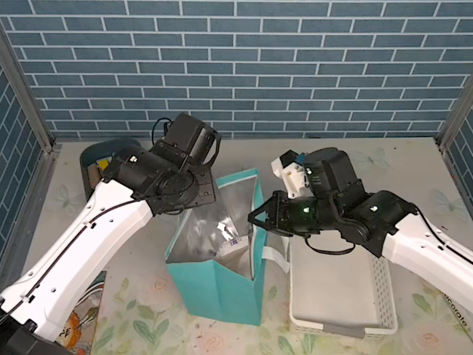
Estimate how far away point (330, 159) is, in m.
0.60
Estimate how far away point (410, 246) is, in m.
0.52
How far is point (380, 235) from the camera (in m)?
0.54
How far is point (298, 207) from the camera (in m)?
0.67
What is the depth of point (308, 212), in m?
0.66
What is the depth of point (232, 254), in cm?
92.1
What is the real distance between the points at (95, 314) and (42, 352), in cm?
51.0
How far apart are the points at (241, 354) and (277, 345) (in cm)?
7.5
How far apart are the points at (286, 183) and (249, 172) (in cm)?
9.9
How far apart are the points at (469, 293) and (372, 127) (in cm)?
83.5
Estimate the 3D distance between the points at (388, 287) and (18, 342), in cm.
70.8
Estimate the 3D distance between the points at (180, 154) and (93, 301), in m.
0.52
